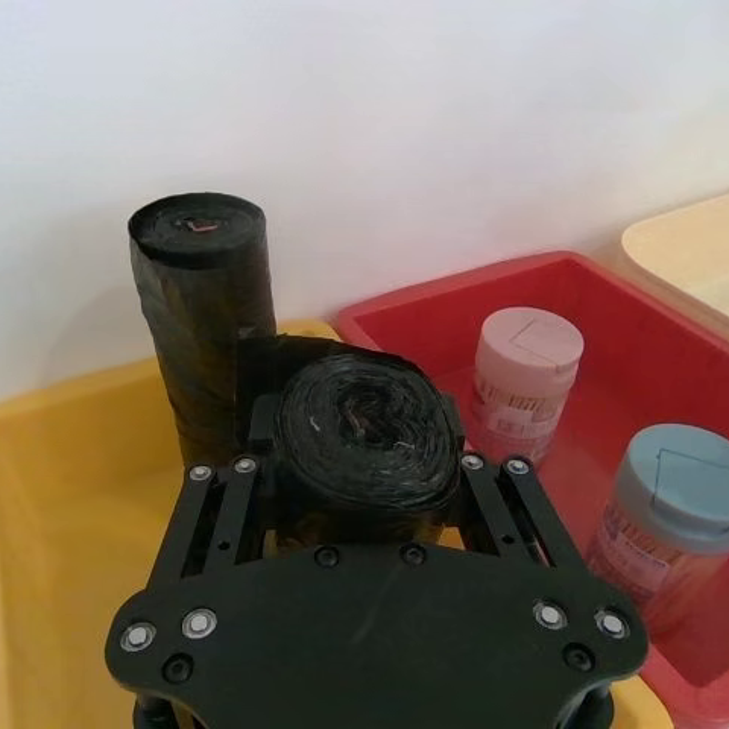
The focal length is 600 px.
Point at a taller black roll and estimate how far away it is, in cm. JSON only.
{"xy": [198, 246], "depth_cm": 19.6}
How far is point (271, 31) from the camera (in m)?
0.240
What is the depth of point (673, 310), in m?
0.353
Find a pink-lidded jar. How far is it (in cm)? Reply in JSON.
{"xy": [529, 348], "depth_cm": 29.8}
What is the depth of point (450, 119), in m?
0.309
